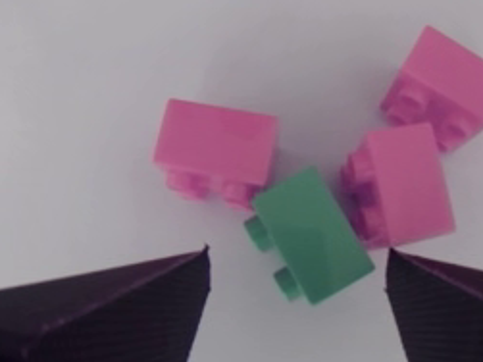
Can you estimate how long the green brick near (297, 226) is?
Around 31 millimeters
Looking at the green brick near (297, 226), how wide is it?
Around 19 millimeters
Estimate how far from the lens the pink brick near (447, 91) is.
Around 123 millimeters
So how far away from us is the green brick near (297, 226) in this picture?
Around 109 millimeters
